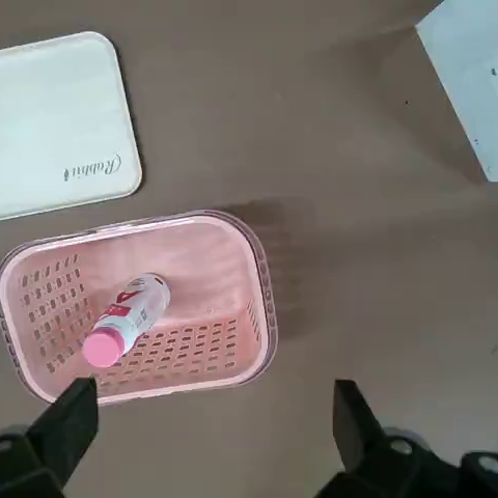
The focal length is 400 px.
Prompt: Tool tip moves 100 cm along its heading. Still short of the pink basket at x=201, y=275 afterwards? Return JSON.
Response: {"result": false}

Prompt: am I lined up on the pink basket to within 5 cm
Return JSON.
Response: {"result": false}

